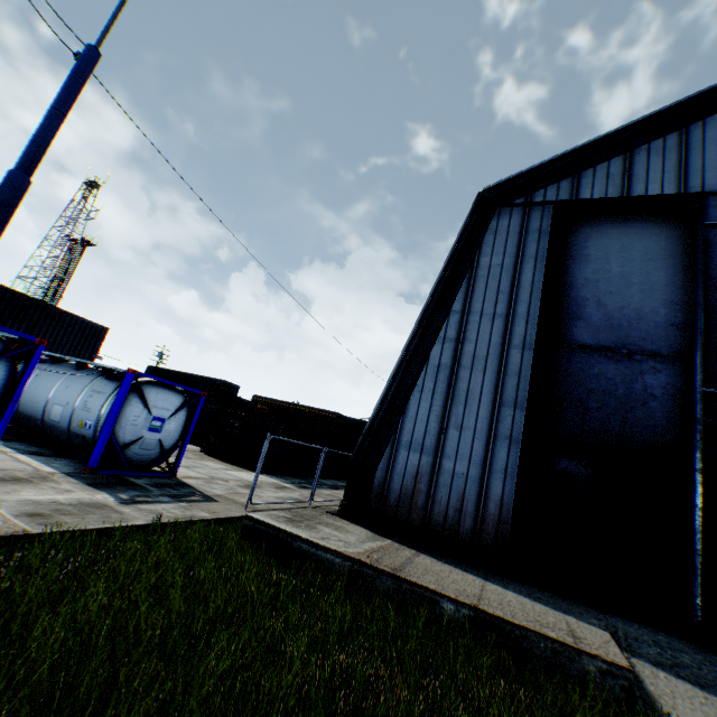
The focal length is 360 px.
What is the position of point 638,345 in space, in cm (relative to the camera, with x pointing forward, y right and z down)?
(947, 738, -34)

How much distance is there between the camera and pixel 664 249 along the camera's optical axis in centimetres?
998

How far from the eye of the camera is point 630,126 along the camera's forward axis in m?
10.7

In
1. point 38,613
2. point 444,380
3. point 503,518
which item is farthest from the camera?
point 444,380

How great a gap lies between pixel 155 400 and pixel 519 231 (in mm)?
12697

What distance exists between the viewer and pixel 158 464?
1197cm

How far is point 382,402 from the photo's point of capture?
35.2 ft

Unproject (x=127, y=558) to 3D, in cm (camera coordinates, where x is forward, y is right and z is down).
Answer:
(503, -324, 280)

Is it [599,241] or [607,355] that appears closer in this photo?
[607,355]

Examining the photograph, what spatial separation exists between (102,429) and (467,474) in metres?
10.3

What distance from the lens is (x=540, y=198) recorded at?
37.2 ft

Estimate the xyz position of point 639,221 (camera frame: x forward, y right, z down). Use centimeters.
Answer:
(1048, 821, -401)

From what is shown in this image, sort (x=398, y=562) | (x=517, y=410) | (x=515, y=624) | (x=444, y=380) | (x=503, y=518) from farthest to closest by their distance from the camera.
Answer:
(x=444, y=380)
(x=517, y=410)
(x=503, y=518)
(x=398, y=562)
(x=515, y=624)

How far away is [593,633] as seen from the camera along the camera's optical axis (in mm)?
5848

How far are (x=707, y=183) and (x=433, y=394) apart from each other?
931cm

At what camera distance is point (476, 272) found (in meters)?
11.3

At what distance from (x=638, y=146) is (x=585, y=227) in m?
2.69

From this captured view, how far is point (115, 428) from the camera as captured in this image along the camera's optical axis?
10492 mm

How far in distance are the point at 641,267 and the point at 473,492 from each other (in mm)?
7850

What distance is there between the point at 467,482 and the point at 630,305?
6597mm

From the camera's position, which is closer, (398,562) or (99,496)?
(398,562)

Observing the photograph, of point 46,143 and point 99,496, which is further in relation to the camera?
point 99,496

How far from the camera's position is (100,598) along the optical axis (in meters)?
3.30
